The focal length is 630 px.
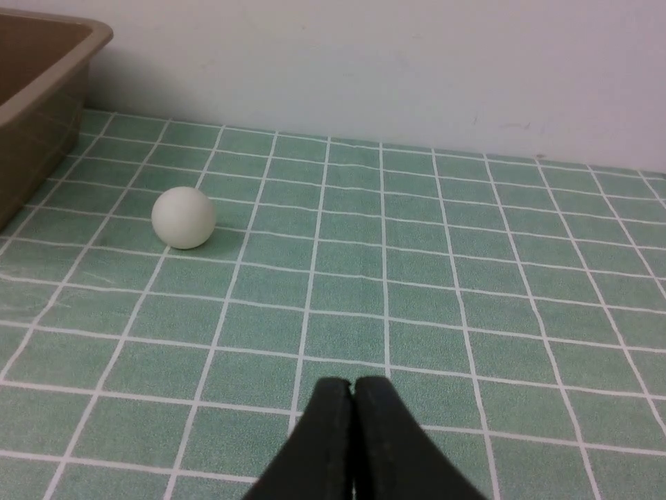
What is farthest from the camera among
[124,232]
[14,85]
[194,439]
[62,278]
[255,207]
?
[14,85]

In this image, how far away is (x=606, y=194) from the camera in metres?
0.555

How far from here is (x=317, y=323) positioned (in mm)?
370

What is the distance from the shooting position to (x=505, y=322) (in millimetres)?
390

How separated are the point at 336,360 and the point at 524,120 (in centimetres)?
34.1

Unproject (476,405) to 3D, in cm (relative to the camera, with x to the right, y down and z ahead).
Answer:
(7.5, 8.2, 32.9)

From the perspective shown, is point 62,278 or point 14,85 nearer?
point 62,278

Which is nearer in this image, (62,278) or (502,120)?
(62,278)

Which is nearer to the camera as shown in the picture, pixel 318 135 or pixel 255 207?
pixel 255 207

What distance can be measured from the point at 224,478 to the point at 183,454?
2.3cm

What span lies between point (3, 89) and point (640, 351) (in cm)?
50.9

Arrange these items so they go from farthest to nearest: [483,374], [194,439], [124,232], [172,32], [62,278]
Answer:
1. [172,32]
2. [124,232]
3. [62,278]
4. [483,374]
5. [194,439]

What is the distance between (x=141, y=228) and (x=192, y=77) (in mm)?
196

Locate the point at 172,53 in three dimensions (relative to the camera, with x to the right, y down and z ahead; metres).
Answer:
(-0.141, -0.173, 0.560)

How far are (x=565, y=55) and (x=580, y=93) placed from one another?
0.039 metres

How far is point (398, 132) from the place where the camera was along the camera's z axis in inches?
23.29

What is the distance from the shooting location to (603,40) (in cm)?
53.6

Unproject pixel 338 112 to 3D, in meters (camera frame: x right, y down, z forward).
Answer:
(0.005, -0.127, 0.583)

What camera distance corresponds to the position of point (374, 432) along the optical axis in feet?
0.303

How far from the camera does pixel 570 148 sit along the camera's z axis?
59.2 cm

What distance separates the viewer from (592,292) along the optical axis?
42.8cm

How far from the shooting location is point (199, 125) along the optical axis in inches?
23.07

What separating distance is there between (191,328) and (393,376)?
0.380 feet
